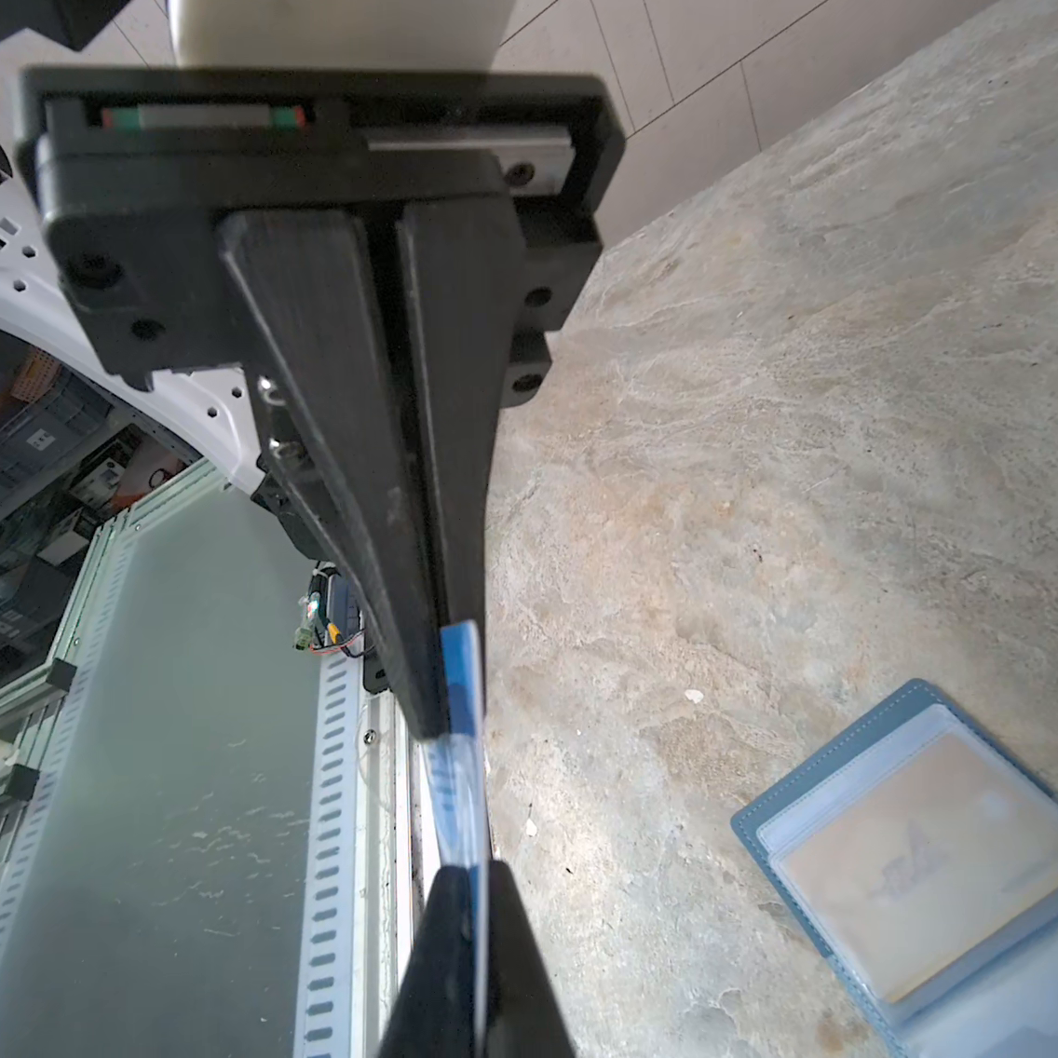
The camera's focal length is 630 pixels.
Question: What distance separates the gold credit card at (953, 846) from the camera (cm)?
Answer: About 23.8 centimeters.

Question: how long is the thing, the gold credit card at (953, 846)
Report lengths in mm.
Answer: About 91 millimeters.

